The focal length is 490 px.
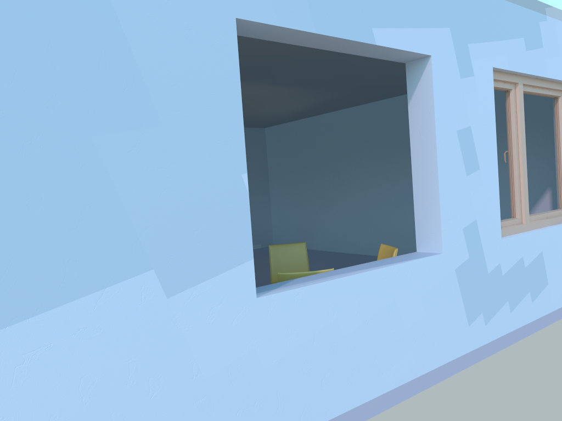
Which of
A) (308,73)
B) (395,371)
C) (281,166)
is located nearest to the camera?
(395,371)

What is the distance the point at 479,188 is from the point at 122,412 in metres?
2.71

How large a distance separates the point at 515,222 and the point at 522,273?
0.41 meters

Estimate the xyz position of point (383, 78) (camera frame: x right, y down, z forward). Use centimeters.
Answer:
(130, -167, 613)

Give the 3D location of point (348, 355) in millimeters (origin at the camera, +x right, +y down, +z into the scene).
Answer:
(358, 772, 2589)

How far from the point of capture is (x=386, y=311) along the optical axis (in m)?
2.79

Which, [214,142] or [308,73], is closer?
[214,142]

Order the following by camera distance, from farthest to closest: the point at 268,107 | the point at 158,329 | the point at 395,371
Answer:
1. the point at 268,107
2. the point at 395,371
3. the point at 158,329

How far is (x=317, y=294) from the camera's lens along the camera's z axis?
2457 millimetres

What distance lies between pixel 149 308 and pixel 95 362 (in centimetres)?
27

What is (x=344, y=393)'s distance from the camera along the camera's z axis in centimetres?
257

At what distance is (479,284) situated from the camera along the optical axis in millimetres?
3410

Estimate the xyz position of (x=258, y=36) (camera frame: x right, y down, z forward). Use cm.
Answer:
(-11, -88, 245)

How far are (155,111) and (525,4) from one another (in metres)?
3.36

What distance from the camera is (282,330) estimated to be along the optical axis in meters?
2.31

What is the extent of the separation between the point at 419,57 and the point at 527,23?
4.71ft

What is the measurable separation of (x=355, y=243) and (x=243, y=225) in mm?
6301

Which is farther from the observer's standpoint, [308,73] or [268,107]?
[268,107]

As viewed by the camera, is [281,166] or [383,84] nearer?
[383,84]

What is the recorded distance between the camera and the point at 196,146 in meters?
2.04

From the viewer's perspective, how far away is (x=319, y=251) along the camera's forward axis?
29.5 ft

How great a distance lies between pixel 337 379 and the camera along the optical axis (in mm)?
2538

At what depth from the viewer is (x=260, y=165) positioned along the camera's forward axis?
33.3 ft
